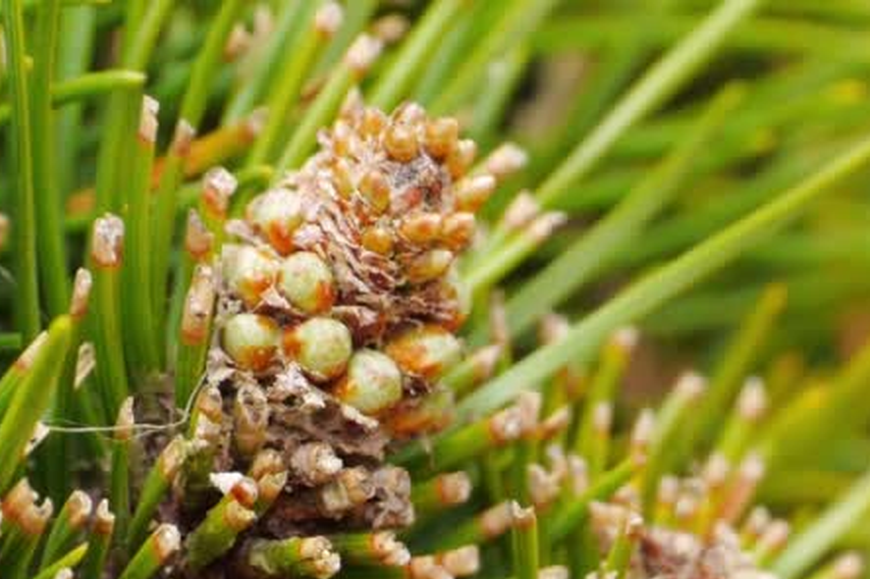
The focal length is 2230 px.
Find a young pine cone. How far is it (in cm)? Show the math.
Pixel: (344, 316)
Edges: (281, 536), (399, 108)
Span in pixels = sqrt((399 - 281)^2 + (536 - 108)^2) = 444 px
True span ≈ 2.6 cm
Distance = focal length * true span / span in pixels = 2230 * 2.6 / 444 = 13.1 cm
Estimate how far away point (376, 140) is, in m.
0.132
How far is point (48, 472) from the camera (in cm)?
13.6
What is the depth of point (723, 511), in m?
0.161
